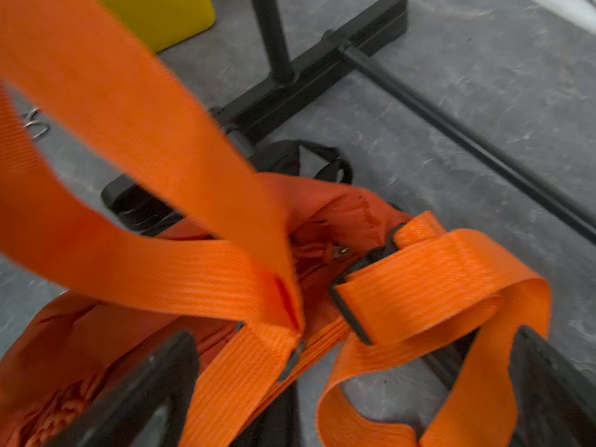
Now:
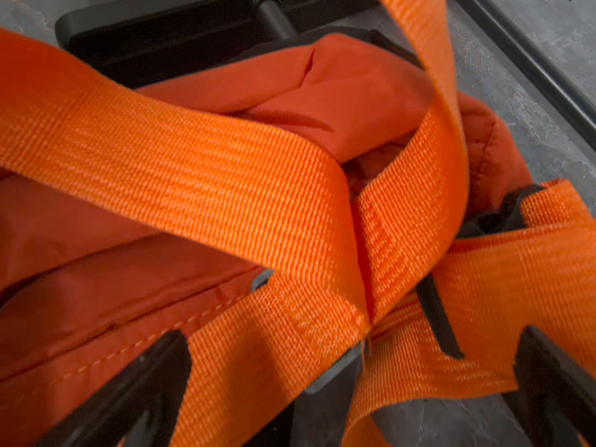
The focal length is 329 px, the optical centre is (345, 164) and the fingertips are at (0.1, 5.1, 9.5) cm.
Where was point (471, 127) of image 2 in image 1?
[348, 202]
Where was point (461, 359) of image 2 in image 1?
[372, 345]
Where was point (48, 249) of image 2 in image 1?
[125, 339]
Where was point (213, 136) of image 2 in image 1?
[186, 253]
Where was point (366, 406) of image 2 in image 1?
[329, 385]
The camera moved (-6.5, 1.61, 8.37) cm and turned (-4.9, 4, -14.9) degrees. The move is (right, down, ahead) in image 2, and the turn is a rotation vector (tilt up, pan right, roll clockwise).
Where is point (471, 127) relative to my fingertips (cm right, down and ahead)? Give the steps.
In image 1: (348, 202)
Lens distortion: small
With the camera's turn undone = (348, 202) rotated by (4.9, -4, 14.9) degrees = (319, 171)
Shift in x = 319 - 471 = -152 px
Pixels from centre = 319 - 345 = -26 px
Depth = (focal length × move right - pixels from centre × move ahead) / shift = (329 × (-6.5) - (-26) × 8.37) / (-152) = (-2138.5 - (-217.62)) / (-152) = -1920.88 / (-152) = 12.6 cm
Right of the camera = (x - centre x) × depth / focal length = (471 - 345) × 12.6 / 329 = 4.8 cm
Down from the camera = (y - centre y) × depth / focal length = (127 - 164) × 12.6 / 329 = -1.4 cm
Offset = (right, down, depth) - fingertips = (4.8, -1.4, 12.6) - (0.1, 5.1, 9.5) = (4.7, -6.5, 3.1) cm
Between the fingers? no
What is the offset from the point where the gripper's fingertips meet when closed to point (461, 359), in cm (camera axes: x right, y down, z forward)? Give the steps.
In image 1: (372, 345)
Lens distortion: small
With the camera's turn undone = (372, 345) rotated by (4.9, -4, 14.9) degrees = (307, 308)
Shift in x = 307 - 461 = -154 px
Pixels from centre = 307 - 345 = -38 px
Depth = (focal length × move right - pixels from centre × move ahead) / shift = (329 × (-6.5) - (-38) × 8.37) / (-154) = (-2138.5 - (-318.06)) / (-154) = -1820.44 / (-154) = 11.8 cm
Right of the camera ≈ 4.2 cm
Down from the camera ≈ 6.5 cm
Offset = (right, down, depth) - fingertips = (4.2, 6.5, 11.8) - (0.1, 5.1, 9.5) = (4.1, 1.4, 2.3) cm
Between the fingers? no
